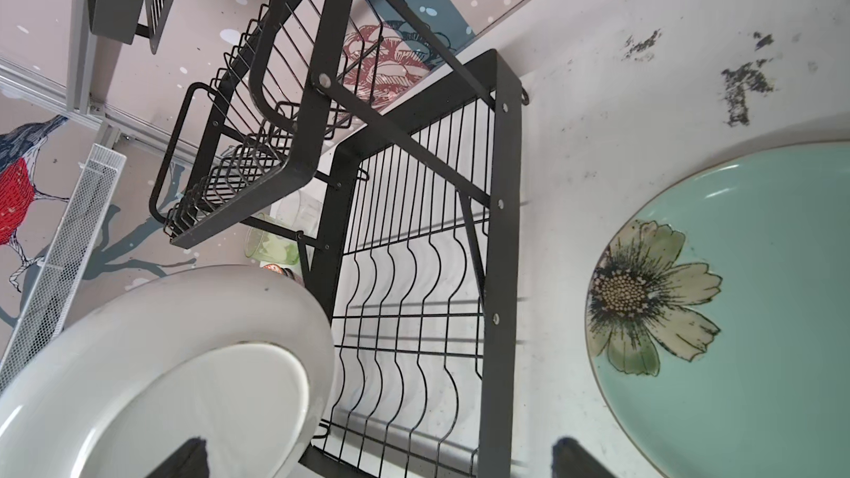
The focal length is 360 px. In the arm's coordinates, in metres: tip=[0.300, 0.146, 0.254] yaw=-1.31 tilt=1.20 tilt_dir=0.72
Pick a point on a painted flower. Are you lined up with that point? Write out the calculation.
Painted flower: pixel (643, 292)
Going straight down, the gripper lands at: (649, 460)
Gap right in the image ≈ 0.034 m
Gap up in the image ≈ 0.096 m
Image right, in the arm's axes = (cos(yaw), sin(yaw)) = (cos(-1.31), sin(-1.31)) = (0.258, -0.966)
Image up, in the arm's axes = (-sin(yaw), cos(yaw)) = (0.966, 0.258)
Move = gap right · image right + gap up · image up = 0.034 · (0.258, -0.966) + 0.096 · (0.966, 0.258) = (0.102, -0.008) m
Target = tip + move = (0.300, 0.146) + (0.102, -0.008) = (0.402, 0.138) m
Length of the move = √(0.102² + (-0.008)²) = 0.102 m
Lined up (within 0.02 m)? 0.102 ≥ 0.02, so no
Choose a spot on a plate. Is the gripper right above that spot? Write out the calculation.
Plate: pixel (737, 301)
Going straight down, the gripper lands at: (649, 460)
Gap right in the image ≈ 0.076 m
Gap up in the image ≈ 0.077 m
Image right, in the arm's axes = (cos(yaw), sin(yaw)) = (cos(-1.31), sin(-1.31)) = (0.258, -0.966)
Image up, in the arm's axes = (-sin(yaw), cos(yaw)) = (0.966, 0.258)
Move = gap right · image right + gap up · image up = 0.076 · (0.258, -0.966) + 0.077 · (0.966, 0.258) = (0.094, -0.054) m
Target = tip + move = (0.300, 0.146) + (0.094, -0.054) = (0.394, 0.092) m
Length of the move = √(0.094² + (-0.054)²) = 0.108 m
Lined up (within 0.02 m)? 0.108 ≥ 0.02, so no
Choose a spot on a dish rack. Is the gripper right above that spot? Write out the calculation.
Dish rack: pixel (411, 276)
Going straight down, the gripper lands at: (649, 460)
Gap right in the image ≈ -0.182 m
Gap up in the image ≈ 0.186 m
Image right, in the arm's axes = (cos(yaw), sin(yaw)) = (cos(-1.31), sin(-1.31)) = (0.258, -0.966)
Image up, in the arm's axes = (-sin(yaw), cos(yaw)) = (0.966, 0.258)
Move = gap right · image right + gap up · image up = -0.182 · (0.258, -0.966) + 0.186 · (0.966, 0.258) = (0.133, 0.224) m
Target = tip + move = (0.300, 0.146) + (0.133, 0.224) = (0.433, 0.370) m
Length of the move = √(0.133² + 0.224²) = 0.261 m
Lined up (within 0.02 m)? 0.261 ≥ 0.02, so no
